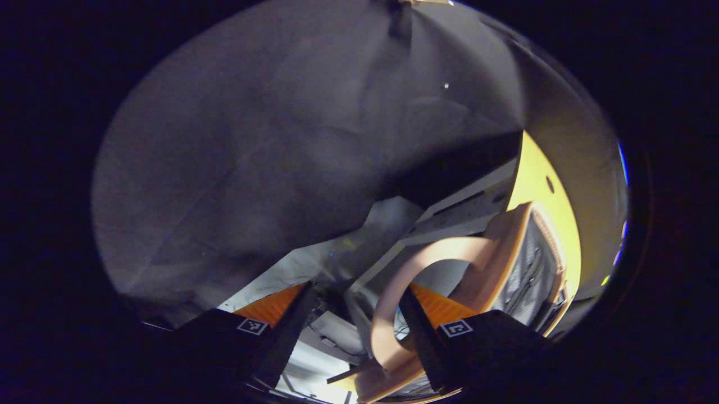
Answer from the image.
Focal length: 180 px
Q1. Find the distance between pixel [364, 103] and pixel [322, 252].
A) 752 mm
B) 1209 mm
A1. A

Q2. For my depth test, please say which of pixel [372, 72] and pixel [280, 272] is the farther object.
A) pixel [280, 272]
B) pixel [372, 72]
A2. A

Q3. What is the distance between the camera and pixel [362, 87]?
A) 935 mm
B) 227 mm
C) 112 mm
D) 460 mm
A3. B

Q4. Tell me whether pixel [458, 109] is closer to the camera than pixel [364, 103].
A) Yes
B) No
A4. B

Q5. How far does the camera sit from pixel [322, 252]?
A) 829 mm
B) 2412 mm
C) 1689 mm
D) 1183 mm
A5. A

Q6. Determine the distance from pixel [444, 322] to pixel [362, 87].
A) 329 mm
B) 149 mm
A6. A

